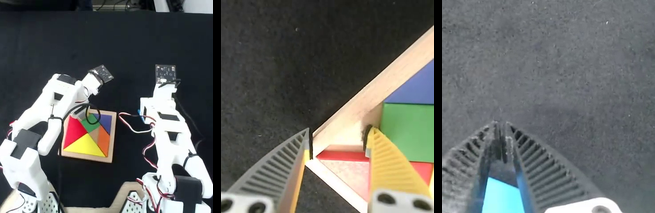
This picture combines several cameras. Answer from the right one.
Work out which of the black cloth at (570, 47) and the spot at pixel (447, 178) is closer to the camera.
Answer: the spot at pixel (447, 178)
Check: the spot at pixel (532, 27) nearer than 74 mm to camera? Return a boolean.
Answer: false
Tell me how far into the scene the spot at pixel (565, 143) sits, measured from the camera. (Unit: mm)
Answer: 150 mm
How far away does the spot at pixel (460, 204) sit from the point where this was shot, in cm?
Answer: 8.2 cm
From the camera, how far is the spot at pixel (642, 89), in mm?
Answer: 159 mm
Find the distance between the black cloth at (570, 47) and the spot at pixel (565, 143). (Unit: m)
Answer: 0.057 m
